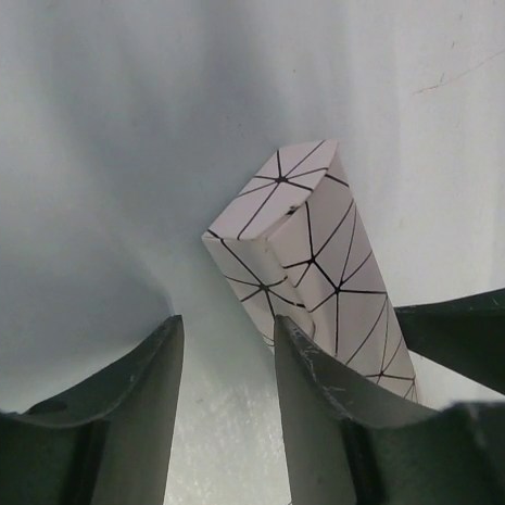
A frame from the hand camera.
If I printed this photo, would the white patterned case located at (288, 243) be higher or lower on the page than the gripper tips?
higher
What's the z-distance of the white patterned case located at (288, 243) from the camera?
approximately 13.5 cm
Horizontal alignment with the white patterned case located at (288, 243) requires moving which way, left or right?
right
